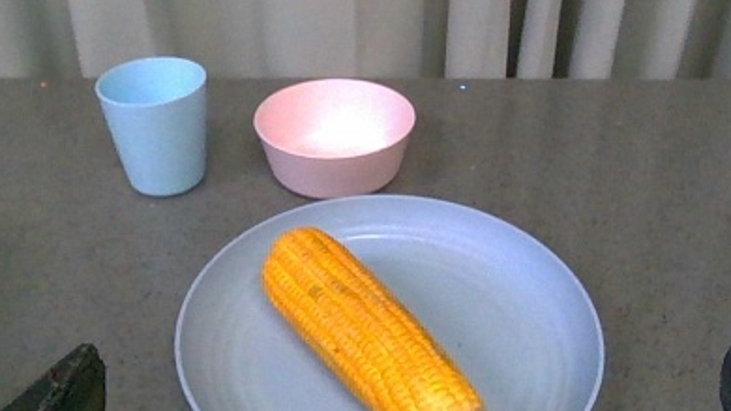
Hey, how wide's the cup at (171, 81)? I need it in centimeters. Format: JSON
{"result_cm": 6.5}

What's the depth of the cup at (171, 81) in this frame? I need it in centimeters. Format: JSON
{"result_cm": 55.6}

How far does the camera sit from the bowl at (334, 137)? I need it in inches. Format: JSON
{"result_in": 23.6}

